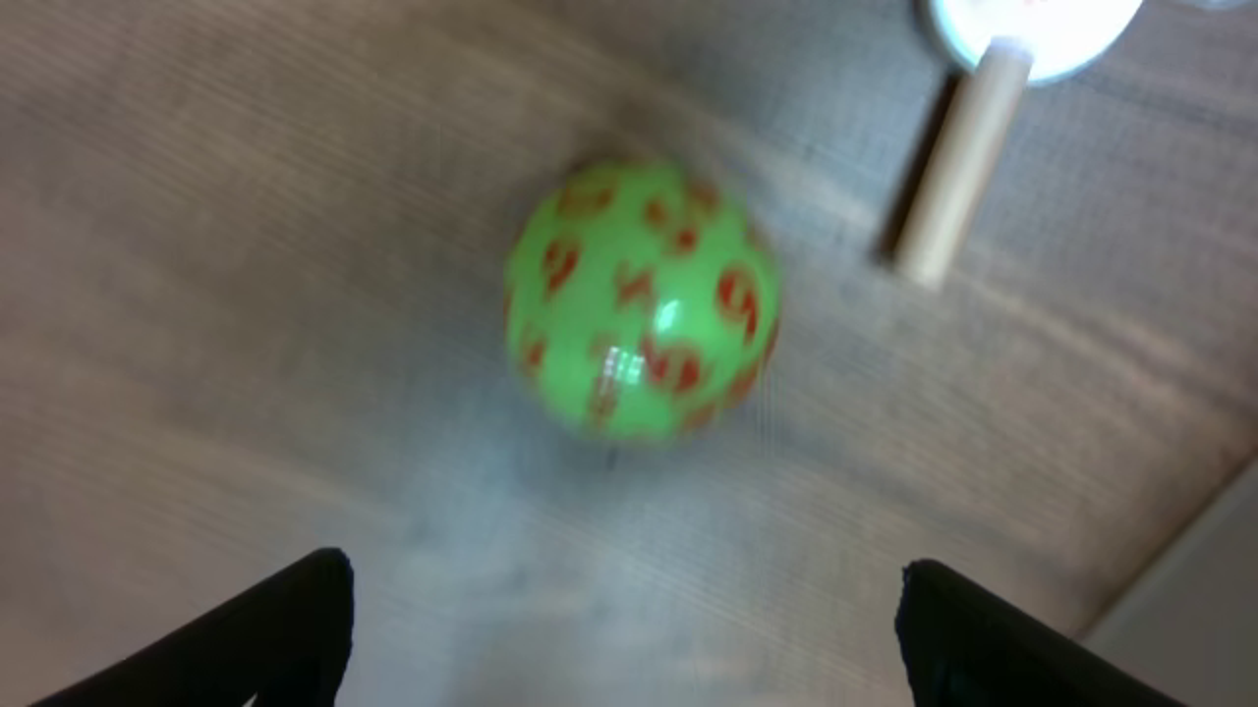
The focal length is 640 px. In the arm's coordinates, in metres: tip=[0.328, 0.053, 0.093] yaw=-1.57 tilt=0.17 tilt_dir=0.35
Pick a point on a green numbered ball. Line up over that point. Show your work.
Green numbered ball: pixel (639, 266)
Going straight down, the gripper lands at: (639, 446)
Gap right in the image ≈ -0.001 m
Gap up in the image ≈ 0.041 m
Image right, in the arm's axes = (cos(yaw), sin(yaw)) = (cos(-1.57), sin(-1.57)) = (0.001, -1.000)
Image up, in the arm's axes = (-sin(yaw), cos(yaw)) = (1.000, 0.001)
Move = gap right * image right + gap up * image up = -0.001 * (0.001, -1.000) + 0.041 * (1.000, 0.001) = (0.041, 0.001) m
Goal = tip + move = (0.328, 0.053) + (0.041, 0.001) = (0.369, 0.054) m
Distance to move = sqrt(0.041^2 + 0.001^2) = 0.041 m
Already lined up (within 0.02 m)? 0.041 >= 0.02, so no
